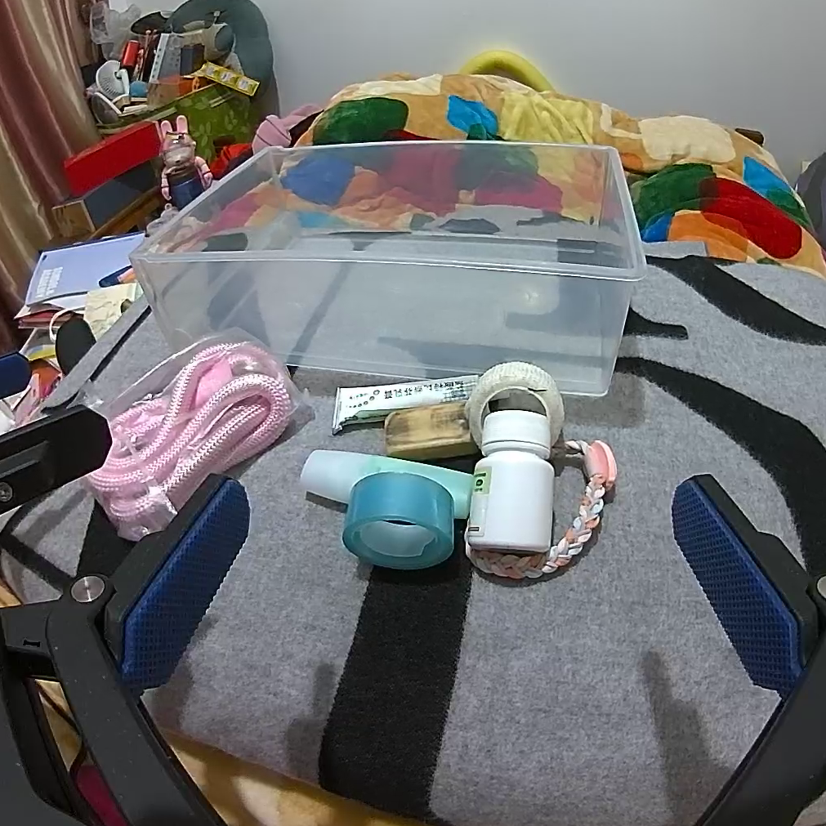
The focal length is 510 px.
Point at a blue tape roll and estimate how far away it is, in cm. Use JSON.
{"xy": [402, 514], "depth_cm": 15.4}
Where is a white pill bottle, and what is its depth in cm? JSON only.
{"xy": [511, 511], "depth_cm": 16.1}
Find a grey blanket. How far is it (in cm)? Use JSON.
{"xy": [583, 706], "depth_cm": 12.7}
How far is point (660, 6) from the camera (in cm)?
127.2
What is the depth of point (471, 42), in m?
1.515
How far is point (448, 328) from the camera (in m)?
0.224
